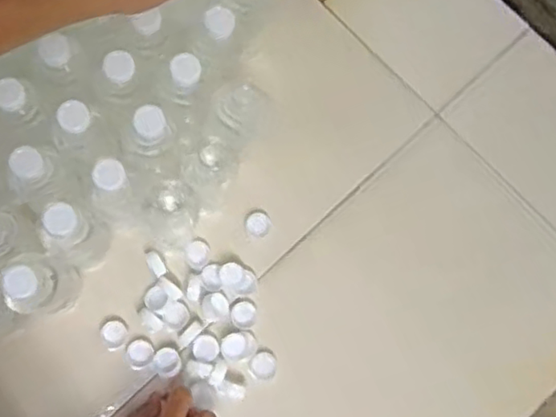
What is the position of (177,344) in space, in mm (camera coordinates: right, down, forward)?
(-107, 142, 666)

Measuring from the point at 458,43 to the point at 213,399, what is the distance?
0.505 meters

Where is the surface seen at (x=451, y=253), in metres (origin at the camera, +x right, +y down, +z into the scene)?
(0.207, 0.054, 0.841)

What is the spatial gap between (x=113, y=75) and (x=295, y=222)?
0.283m

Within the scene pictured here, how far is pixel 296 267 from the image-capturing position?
2.967 ft

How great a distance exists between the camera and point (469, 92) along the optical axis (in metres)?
0.791

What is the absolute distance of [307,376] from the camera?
84.8 centimetres

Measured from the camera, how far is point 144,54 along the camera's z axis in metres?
0.582

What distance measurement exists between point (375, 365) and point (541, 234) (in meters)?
0.248

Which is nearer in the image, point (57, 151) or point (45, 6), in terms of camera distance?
point (45, 6)

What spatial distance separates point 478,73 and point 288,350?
41.9 centimetres

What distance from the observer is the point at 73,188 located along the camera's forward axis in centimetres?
57.0

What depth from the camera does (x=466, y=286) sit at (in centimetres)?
82.6

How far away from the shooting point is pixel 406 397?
0.798 meters

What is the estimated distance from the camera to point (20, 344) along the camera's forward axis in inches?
25.36

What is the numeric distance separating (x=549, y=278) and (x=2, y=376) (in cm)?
61.6

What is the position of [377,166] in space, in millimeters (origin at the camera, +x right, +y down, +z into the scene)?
(106, -48, 739)

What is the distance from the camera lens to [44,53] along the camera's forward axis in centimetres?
53.1

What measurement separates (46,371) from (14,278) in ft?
0.649
